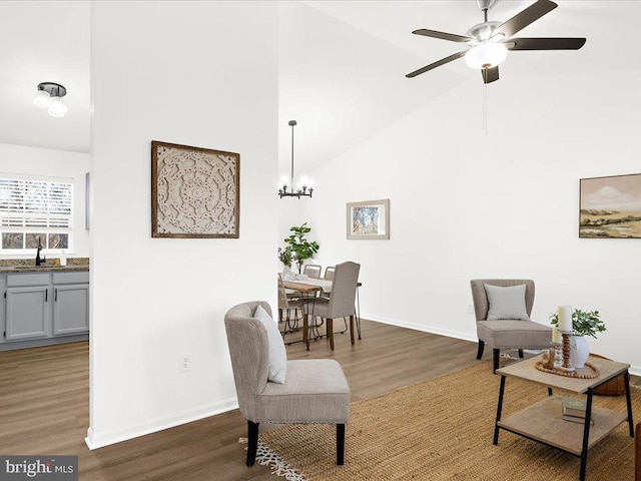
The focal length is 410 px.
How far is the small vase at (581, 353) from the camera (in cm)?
255.5
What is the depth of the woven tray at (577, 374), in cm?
251.6
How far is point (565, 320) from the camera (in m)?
2.586
